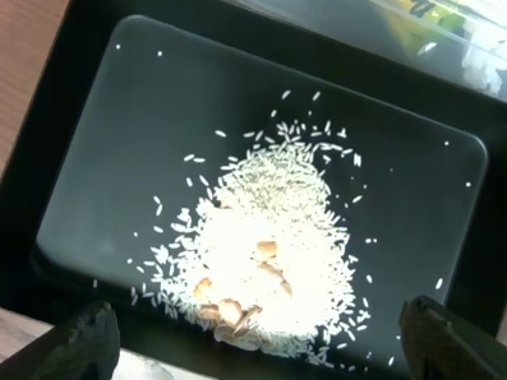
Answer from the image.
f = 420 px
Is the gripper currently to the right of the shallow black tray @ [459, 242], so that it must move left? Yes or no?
no

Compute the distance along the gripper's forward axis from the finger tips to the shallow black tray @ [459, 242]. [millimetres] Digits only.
142

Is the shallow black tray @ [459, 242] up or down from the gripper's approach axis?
down

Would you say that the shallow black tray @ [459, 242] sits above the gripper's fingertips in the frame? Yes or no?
yes

